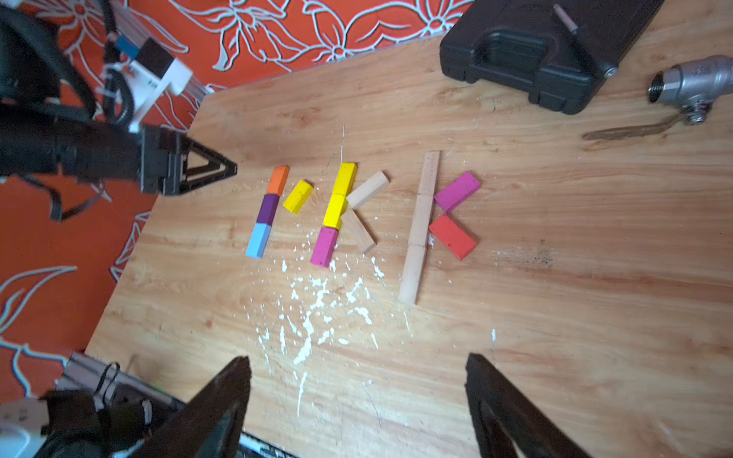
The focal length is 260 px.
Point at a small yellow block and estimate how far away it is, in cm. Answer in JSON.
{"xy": [296, 199], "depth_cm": 49.0}
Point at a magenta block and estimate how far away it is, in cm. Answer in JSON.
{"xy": [467, 185], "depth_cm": 37.3}
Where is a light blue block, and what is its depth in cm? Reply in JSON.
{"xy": [260, 233], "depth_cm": 49.1}
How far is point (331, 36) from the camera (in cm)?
60.9
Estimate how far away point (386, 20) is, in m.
0.556
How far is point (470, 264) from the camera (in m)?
0.346
